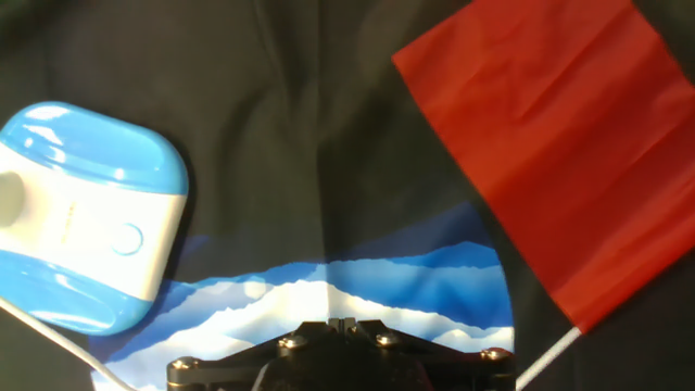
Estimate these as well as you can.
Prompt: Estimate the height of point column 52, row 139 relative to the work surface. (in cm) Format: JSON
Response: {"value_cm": 2.3}

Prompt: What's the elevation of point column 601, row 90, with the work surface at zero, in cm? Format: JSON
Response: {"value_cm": 0.0}

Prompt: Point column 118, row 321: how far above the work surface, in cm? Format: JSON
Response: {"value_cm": 1.6}

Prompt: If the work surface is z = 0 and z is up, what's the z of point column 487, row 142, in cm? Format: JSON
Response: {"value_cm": 0.0}

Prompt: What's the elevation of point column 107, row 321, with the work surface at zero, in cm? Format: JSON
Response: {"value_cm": 1.7}

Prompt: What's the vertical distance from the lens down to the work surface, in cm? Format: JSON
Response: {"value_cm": 41.2}

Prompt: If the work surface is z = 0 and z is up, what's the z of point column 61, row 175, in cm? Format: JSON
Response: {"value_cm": 2.8}

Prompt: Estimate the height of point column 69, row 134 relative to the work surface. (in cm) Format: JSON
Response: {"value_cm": 2.1}

